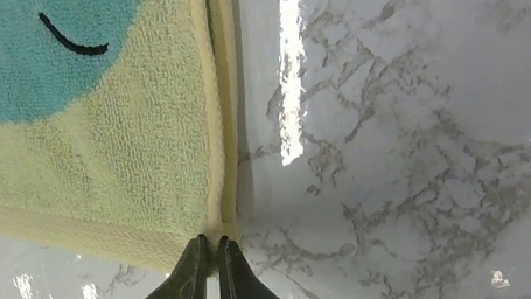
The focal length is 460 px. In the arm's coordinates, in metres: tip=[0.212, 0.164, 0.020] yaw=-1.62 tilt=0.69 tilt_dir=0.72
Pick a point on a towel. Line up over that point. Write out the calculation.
Towel: pixel (41, 51)
Where the gripper would land: (228, 237)
Offset right in the image ≈ -0.075 m
Offset up in the image ≈ 0.058 m
Image right, in the arm's axes = (cos(yaw), sin(yaw)) = (cos(-1.62), sin(-1.62)) = (-0.049, -0.999)
Image up, in the arm's axes = (-sin(yaw), cos(yaw)) = (0.999, -0.049)
Move = offset right * image right + offset up * image up = -0.075 * (-0.049, -0.999) + 0.058 * (0.999, -0.049) = (0.062, 0.072) m
Target = tip + move = (0.212, 0.164) + (0.062, 0.072) = (0.274, 0.236) m
Length of the move = sqrt(0.062^2 + 0.072^2) = 0.095 m
Lined up to begin with (within 0.02 m)? 0.095 >= 0.02, so no
